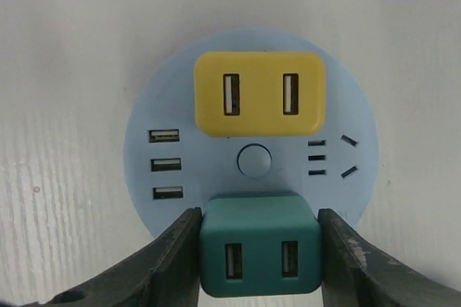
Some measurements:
In this photo, which edge of the yellow plug at <259, 88> faces toward the round blue socket at <183, 162>: right or left? -> left
With scissors working up from the picture's bottom, which of the yellow plug at <259, 88> or the teal plug at <262, 229> do they reach first? -> the teal plug
If a printer prints this photo starting from its bottom edge, which of the teal plug at <262, 229> or the yellow plug at <259, 88> gets printed first? -> the teal plug
A point further along the ray from the yellow plug at <259, 88> past the round blue socket at <183, 162> lies on which side of the round blue socket at <183, 162>, right or left? -> left
